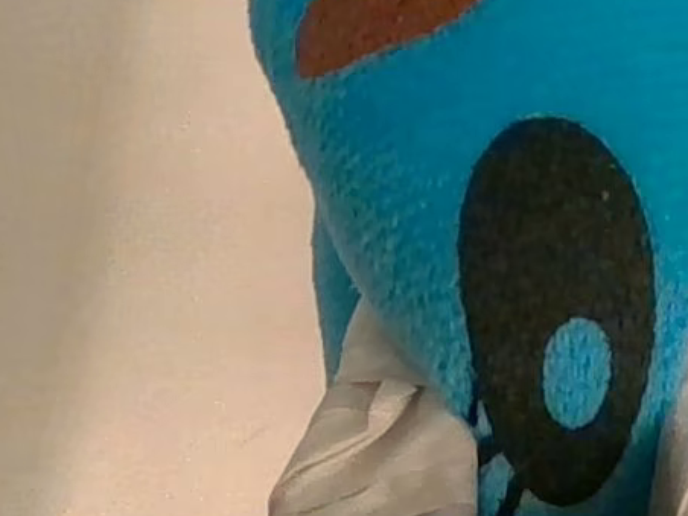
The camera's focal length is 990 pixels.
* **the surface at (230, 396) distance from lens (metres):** 0.386
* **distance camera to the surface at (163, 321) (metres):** 0.410
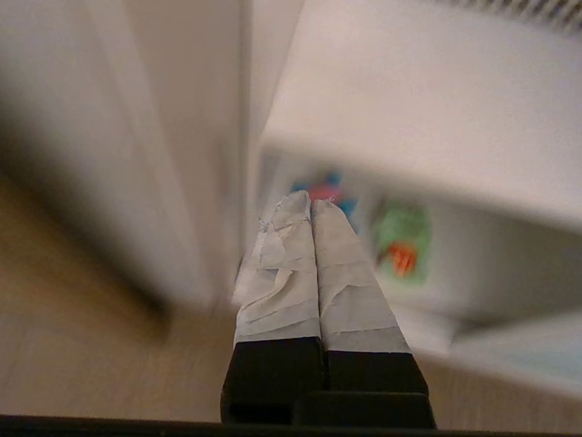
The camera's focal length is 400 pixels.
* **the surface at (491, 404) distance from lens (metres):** 0.860
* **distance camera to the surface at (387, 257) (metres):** 0.851
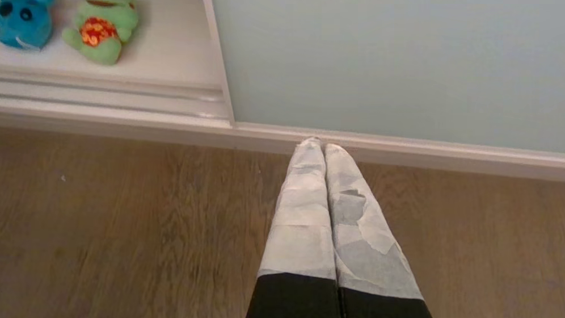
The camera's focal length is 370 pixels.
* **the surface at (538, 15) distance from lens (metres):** 0.444
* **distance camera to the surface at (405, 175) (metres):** 0.758
